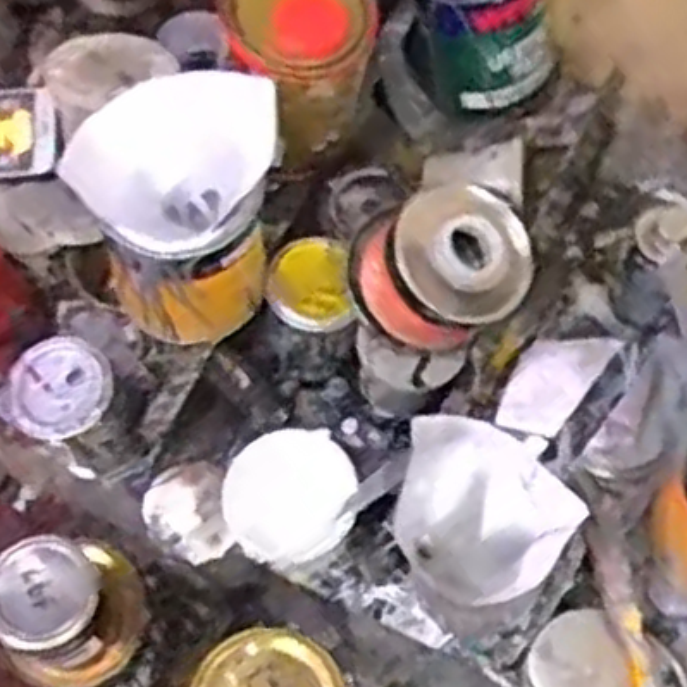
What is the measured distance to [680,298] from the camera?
0.71m

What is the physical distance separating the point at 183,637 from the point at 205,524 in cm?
57.5

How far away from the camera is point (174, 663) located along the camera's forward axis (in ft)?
4.55

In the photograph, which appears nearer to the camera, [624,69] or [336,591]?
[336,591]

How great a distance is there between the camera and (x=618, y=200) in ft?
3.31

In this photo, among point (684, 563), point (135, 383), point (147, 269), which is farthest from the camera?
point (135, 383)

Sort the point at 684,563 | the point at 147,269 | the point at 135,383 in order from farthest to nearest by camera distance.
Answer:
the point at 135,383 → the point at 684,563 → the point at 147,269

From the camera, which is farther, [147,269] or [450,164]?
[450,164]

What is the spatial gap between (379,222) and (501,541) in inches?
9.67

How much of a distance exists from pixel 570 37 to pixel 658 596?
49.2 centimetres

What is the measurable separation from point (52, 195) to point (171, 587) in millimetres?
630

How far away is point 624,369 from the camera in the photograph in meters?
0.66

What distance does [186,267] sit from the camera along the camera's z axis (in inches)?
28.42

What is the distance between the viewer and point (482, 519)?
0.73m

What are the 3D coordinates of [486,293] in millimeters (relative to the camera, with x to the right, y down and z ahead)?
(97, -34, 773)

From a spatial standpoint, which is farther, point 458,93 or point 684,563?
point 458,93

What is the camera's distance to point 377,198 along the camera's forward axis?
872 mm

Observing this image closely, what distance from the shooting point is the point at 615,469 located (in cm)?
86.0

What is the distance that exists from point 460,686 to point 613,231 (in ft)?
2.10

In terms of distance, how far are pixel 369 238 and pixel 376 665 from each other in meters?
0.73

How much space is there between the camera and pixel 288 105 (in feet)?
2.60

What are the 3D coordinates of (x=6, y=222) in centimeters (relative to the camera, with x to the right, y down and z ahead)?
(-26.4, -9.4, 89.2)

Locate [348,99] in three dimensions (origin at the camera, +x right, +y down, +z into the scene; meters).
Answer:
(0.004, -0.177, 0.827)
